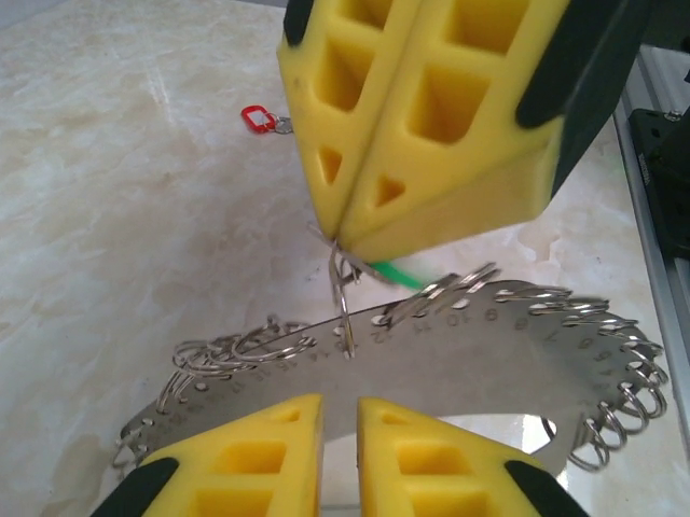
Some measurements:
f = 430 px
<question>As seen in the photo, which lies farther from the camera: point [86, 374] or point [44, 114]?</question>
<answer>point [44, 114]</answer>
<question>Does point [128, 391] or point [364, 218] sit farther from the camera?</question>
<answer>point [128, 391]</answer>
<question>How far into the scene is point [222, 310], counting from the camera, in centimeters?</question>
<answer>25.7 centimetres</answer>
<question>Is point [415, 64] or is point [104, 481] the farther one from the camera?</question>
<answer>point [104, 481]</answer>
